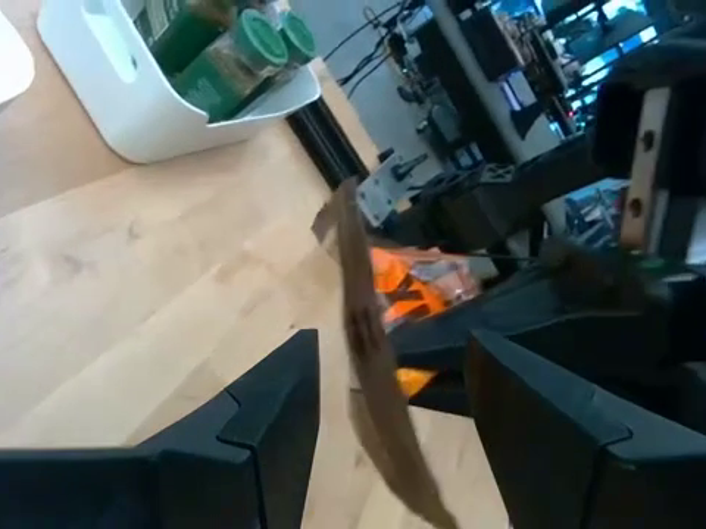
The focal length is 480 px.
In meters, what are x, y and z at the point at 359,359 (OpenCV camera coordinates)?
(0.001, 0.021, 0.108)

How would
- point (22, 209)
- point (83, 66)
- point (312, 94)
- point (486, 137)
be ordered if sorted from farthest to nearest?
point (486, 137)
point (312, 94)
point (83, 66)
point (22, 209)

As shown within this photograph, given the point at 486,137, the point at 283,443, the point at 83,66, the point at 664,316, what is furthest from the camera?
the point at 486,137

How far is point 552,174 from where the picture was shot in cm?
46.9

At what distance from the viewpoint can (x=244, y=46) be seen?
331 mm

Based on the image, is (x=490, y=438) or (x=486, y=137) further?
(x=486, y=137)

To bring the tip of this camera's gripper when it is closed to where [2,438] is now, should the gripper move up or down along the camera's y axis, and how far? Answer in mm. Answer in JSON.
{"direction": "down", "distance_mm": 63}

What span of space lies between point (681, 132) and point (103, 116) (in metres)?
0.329

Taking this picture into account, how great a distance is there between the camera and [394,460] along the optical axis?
11.1 cm

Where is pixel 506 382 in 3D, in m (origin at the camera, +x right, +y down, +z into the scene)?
(0.026, 0.020, 0.082)

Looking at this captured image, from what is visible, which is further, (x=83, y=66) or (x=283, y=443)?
(x=83, y=66)

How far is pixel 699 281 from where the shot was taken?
0.136 meters

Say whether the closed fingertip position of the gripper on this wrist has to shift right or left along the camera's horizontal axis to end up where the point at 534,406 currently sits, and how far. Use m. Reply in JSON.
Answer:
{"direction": "right", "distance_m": 0.020}

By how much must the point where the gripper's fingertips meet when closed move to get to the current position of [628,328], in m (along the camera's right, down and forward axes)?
(0.069, -0.003, 0.023)

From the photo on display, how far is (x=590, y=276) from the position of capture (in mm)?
145

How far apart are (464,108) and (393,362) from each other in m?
0.793

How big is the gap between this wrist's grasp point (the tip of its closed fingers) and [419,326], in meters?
0.045

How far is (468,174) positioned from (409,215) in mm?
83

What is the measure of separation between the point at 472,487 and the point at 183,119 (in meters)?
0.501

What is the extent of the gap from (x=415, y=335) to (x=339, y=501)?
11.29 inches

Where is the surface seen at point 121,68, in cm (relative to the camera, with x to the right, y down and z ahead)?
(-14.9, -12.6, 30.2)

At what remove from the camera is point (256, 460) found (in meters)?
0.059

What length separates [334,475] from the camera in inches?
15.20

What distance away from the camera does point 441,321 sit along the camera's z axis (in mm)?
152

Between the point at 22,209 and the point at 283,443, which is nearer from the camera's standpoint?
the point at 283,443

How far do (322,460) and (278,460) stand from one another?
337mm

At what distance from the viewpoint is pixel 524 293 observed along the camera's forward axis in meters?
0.159
